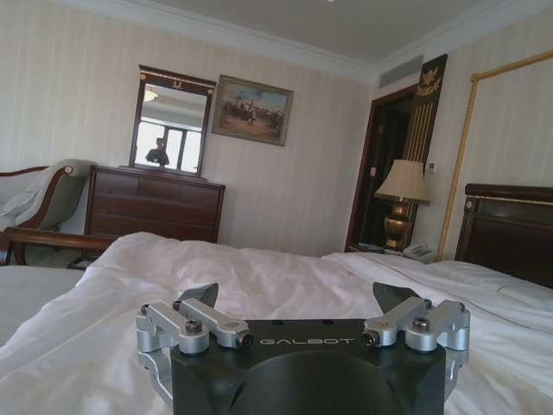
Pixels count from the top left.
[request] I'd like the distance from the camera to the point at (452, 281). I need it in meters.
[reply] 1.347
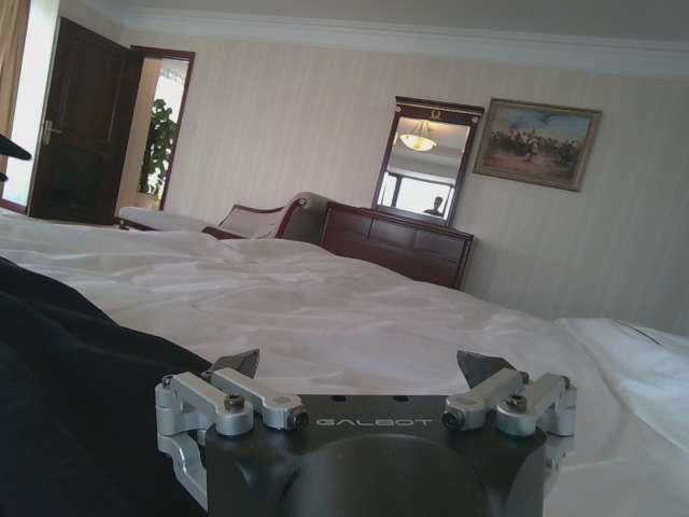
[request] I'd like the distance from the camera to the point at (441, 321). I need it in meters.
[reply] 0.881
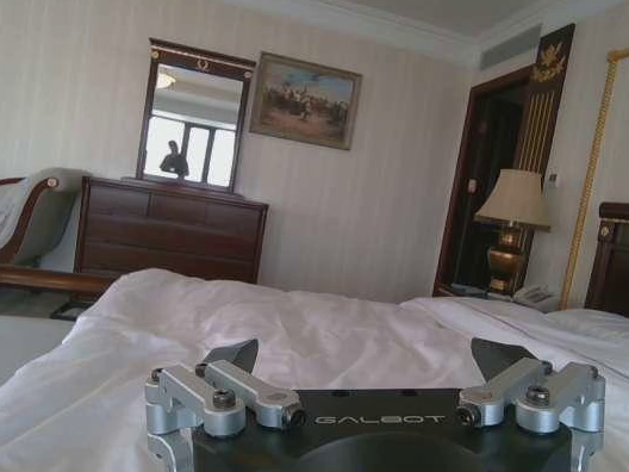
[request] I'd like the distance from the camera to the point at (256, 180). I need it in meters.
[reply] 3.627
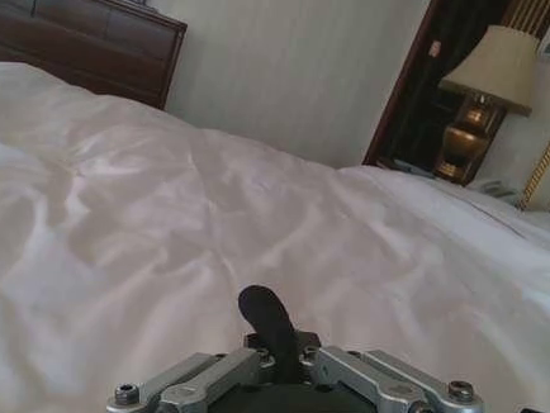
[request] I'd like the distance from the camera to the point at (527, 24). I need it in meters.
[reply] 2.570
